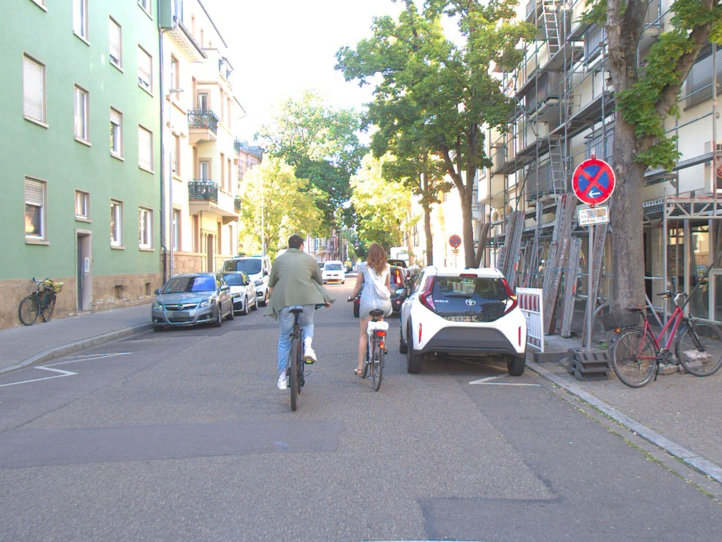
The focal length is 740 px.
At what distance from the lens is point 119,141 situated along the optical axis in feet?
86.6

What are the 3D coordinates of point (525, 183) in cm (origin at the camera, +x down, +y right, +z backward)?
(-310, 613, -2733)

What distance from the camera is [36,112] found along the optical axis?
777 inches

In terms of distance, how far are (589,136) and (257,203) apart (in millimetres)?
51562

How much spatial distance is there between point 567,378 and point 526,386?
757 mm

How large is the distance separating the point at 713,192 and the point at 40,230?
16.5 meters

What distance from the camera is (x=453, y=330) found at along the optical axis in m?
10.4

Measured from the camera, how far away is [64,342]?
16022mm

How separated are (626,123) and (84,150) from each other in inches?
687

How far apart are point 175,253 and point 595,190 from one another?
25940 millimetres

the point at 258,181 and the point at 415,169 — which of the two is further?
the point at 258,181

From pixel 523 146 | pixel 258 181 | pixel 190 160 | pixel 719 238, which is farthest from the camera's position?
pixel 258 181

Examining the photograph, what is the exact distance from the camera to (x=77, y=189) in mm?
22204

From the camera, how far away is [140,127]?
28.5 m

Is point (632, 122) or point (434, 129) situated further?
point (434, 129)

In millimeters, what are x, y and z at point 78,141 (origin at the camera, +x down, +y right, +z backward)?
(-3651, -8338, -22189)

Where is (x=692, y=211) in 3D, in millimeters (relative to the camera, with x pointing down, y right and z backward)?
(-1043, 6157, -13447)

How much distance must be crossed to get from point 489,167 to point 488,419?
883 inches

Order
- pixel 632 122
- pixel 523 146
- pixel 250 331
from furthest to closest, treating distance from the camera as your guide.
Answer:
1. pixel 523 146
2. pixel 250 331
3. pixel 632 122

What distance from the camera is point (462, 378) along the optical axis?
415 inches

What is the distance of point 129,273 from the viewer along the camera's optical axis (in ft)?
88.7

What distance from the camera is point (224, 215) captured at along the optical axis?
43.0m

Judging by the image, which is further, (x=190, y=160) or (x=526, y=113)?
(x=190, y=160)
